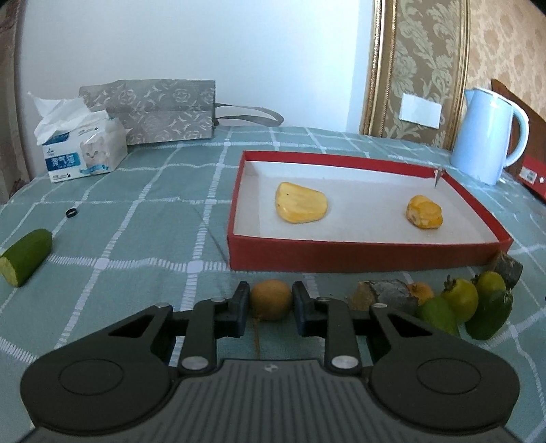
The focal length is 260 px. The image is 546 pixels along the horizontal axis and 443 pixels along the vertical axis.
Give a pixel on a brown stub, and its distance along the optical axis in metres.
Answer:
(382, 294), 0.140 metres

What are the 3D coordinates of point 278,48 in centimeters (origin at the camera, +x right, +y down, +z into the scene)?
(2.3, -52.7, 61.9)

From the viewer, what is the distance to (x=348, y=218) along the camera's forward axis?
0.871 feet

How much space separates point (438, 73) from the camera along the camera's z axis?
589 mm

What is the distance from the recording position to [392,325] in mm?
76

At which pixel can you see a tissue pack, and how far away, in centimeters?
[80,152], 29.9 centimeters

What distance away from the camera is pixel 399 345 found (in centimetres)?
6.3

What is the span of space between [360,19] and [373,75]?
21.6 centimetres

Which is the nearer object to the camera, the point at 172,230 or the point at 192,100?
the point at 172,230

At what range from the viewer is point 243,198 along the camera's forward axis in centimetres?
28.2

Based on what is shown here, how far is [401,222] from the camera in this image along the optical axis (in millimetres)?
268

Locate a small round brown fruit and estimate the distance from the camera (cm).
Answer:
[271,299], 14.3 cm

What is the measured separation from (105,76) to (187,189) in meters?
0.67

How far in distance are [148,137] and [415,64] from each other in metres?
0.77

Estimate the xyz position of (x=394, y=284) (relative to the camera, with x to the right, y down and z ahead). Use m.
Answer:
(0.079, 0.037, 0.148)

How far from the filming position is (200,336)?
73mm

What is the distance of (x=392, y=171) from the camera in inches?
13.74

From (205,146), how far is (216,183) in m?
0.16

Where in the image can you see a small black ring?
[71,214]

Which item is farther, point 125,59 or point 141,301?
point 125,59

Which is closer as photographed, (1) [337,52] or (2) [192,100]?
(2) [192,100]

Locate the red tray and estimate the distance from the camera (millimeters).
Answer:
[358, 261], 190 millimeters
